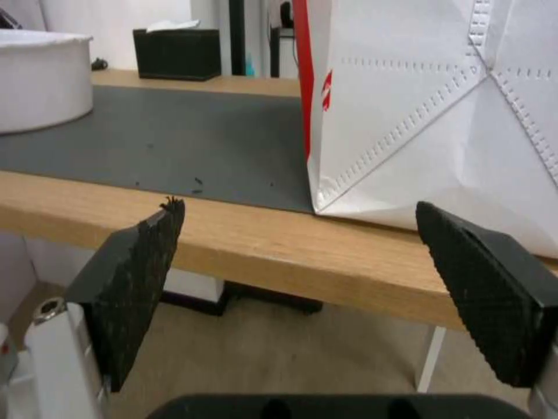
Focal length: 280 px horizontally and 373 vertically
Relative to the camera, pixel 34,294 sits at a depth of 53.3 inches.
Between pixel 14,224 and pixel 222,355, the nearer to the camera turns out to be pixel 14,224.
Comparing how far pixel 478,369 and pixel 215,38 are from the camera, the nearer is pixel 215,38.
